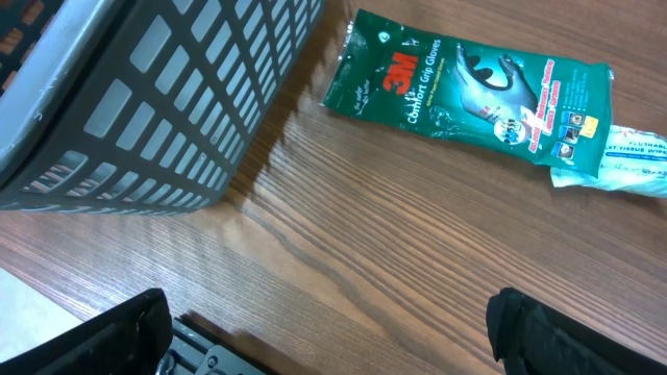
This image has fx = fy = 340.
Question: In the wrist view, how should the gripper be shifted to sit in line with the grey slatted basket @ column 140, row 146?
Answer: It needs 10.8 cm left and 1.1 cm up.

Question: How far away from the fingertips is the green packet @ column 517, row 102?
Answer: My estimate: 35.9 cm.

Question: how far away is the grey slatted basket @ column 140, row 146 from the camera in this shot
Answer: Maybe 18.8 cm.

